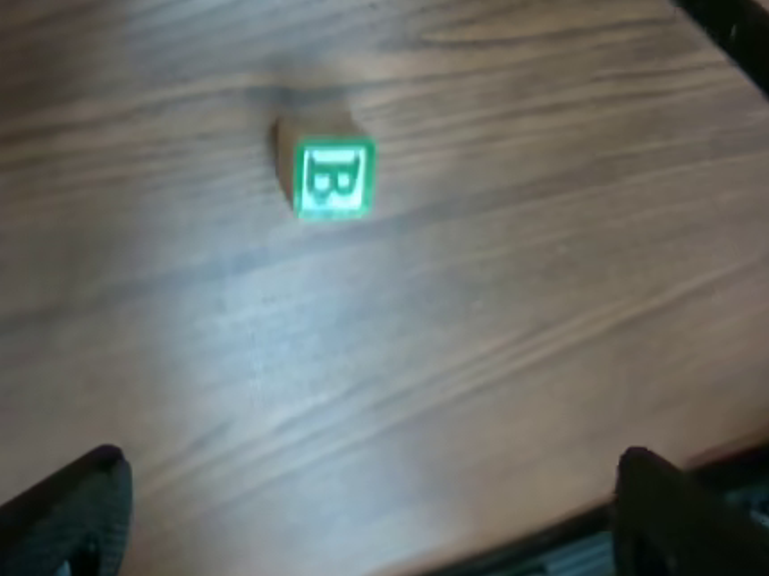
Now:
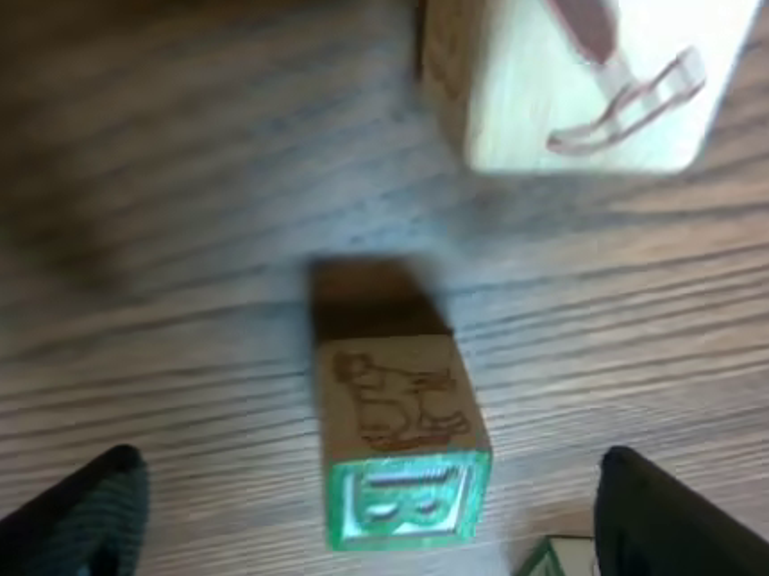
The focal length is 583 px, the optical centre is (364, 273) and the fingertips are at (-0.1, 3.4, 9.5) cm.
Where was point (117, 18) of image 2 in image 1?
out of view
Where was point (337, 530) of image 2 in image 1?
[299, 202]
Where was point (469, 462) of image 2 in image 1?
[364, 152]
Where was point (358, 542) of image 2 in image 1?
[310, 214]
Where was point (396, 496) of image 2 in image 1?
[330, 177]
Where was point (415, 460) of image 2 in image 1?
[338, 148]
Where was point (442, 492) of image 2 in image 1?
[352, 176]
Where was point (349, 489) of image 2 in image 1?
[306, 168]
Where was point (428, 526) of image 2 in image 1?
[347, 202]
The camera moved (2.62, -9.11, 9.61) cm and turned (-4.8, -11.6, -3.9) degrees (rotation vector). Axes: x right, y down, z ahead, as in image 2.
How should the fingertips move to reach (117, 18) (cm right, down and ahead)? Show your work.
In image 1: out of view, so can't triangulate
Estimated depth ≈ 8.2 cm
Right of the camera = (x - centre x) × depth / focal length = (117 - 364) × 8.2 / 583 = -3.5 cm
Down from the camera = (y - centre y) × depth / focal length = (18 - 273) × 8.2 / 583 = -3.6 cm
From the fingertips = (right, down, depth) - fingertips = (-3.5, -3.6, 8.2) - (-0.1, 3.4, 9.5) = (-3.4, -7.0, -1.3) cm
Between the fingers? no
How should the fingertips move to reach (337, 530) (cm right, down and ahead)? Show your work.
In image 1: (299, 202)
Lens distortion: small
With the camera's turn undone = (299, 202) rotated by (4.8, 11.6, 3.9) degrees = (424, 152)
Shift in y = 152 - 530 = -378 px
Pixels from centre = 152 - 273 = -121 px
Depth = (focal length × move down - pixels from centre × move ahead) / shift = (583 × (-9.11) - (-121) × 9.61) / (-378) = (-5311.13 - (-1162.81)) / (-378) = -4148.32 / (-378) = 11.0 cm
Right of the camera = (x - centre x) × depth / focal length = (337 - 364) × 11.0 / 583 = -0.5 cm
Down from the camera = (y - centre y) × depth / focal length = (530 - 273) × 11.0 / 583 = 4.8 cm
From the fingertips = (right, down, depth) - fingertips = (-0.5, 4.8, 11.0) - (-0.1, 3.4, 9.5) = (-0.4, 1.4, 1.5) cm
Between the fingers? no
